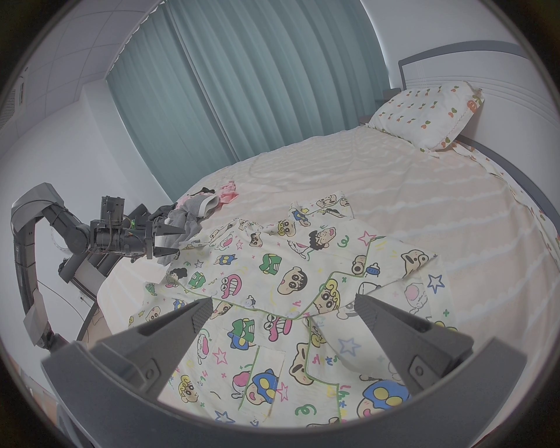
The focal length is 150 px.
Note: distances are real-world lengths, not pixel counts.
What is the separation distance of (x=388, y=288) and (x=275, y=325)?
15.7cm

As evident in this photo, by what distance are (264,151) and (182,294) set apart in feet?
4.989

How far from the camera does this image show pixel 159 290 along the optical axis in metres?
0.287

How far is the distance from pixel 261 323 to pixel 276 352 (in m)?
0.047

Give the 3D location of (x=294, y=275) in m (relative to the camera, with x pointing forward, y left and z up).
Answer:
(0.234, -0.023, -0.081)

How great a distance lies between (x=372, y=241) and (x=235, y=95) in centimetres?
167.3

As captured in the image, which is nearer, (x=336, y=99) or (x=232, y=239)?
(x=232, y=239)

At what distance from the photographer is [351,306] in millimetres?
172

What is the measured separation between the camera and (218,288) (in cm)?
27.0

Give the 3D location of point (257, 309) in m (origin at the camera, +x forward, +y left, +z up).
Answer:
(0.213, 0.035, -0.132)

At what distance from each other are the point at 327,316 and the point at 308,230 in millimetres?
165

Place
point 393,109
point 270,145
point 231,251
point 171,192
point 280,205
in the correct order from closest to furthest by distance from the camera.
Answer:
point 231,251 < point 280,205 < point 393,109 < point 270,145 < point 171,192

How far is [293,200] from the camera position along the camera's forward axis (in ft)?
1.376

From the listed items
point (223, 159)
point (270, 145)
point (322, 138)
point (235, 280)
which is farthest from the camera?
point (223, 159)

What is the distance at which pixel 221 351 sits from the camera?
17.5cm

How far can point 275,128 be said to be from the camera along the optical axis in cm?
131.5

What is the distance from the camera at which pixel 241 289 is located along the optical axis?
0.834 feet

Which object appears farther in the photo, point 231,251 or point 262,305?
point 231,251

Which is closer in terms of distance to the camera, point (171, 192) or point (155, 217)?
point (155, 217)

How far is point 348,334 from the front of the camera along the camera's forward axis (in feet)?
0.486

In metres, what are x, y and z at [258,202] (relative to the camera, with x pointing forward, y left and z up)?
(0.485, 0.069, 0.072)

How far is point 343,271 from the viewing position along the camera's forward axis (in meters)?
0.199

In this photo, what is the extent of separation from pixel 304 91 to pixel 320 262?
147.3 cm
